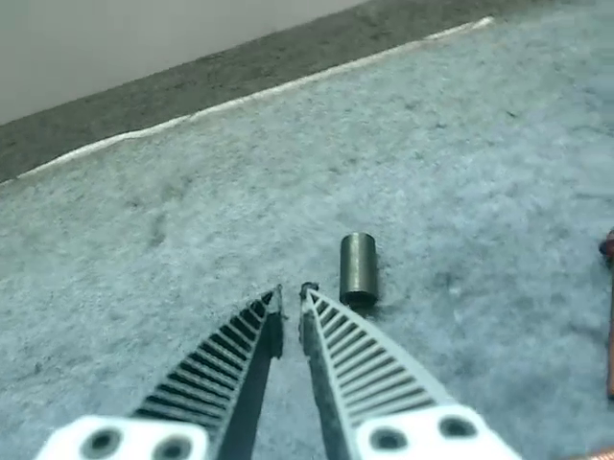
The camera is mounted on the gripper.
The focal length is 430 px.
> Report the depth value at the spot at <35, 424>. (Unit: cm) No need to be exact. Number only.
21
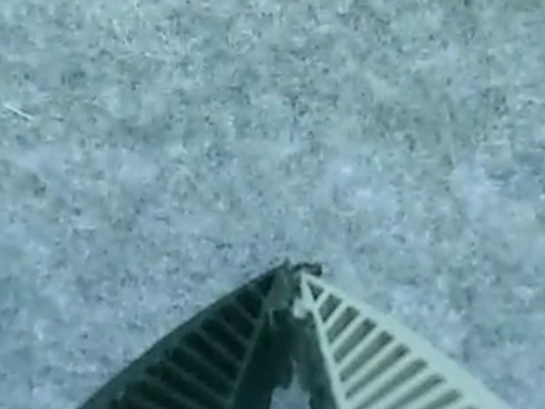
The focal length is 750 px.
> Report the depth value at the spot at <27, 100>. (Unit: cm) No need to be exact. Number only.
14
